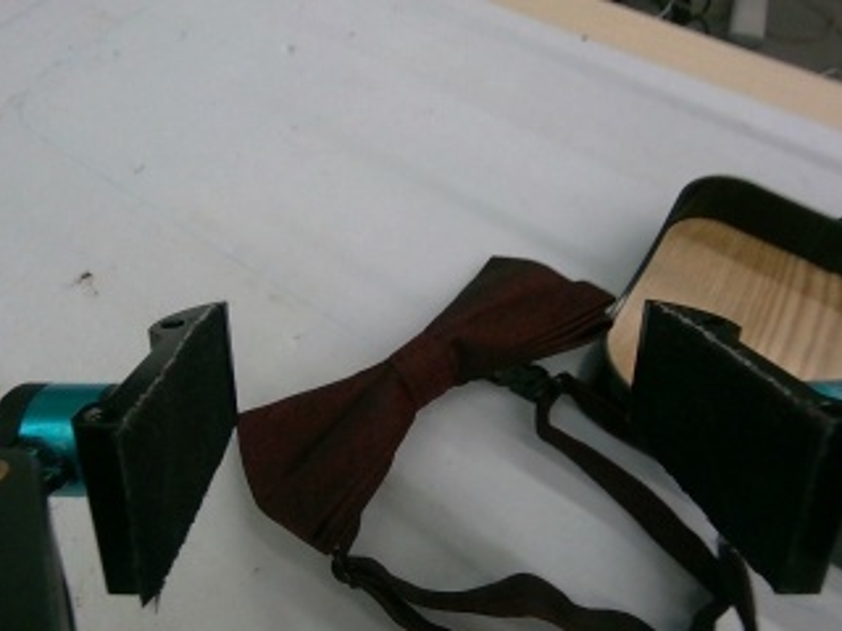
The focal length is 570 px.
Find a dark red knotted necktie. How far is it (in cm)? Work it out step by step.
Location: (322, 440)
Opposite edges: (262, 509), (547, 268)
Span in pixels = sqrt((547 - 262)**2 + (509 - 268)**2) = 373 px
True span ~ 11.7 cm
Distance from the camera = focal length * true span / span in pixels = 570 * 11.7 / 373 = 17.9 cm
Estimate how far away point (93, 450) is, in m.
0.062
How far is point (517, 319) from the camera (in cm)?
17.3
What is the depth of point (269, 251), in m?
0.224
